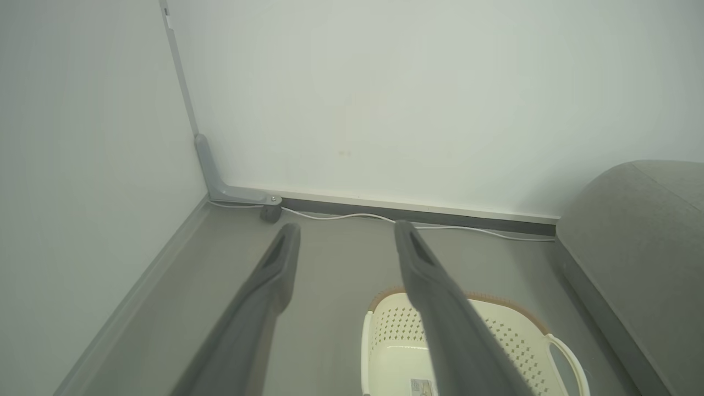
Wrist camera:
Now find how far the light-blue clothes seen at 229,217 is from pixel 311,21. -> I can't see the light-blue clothes here.
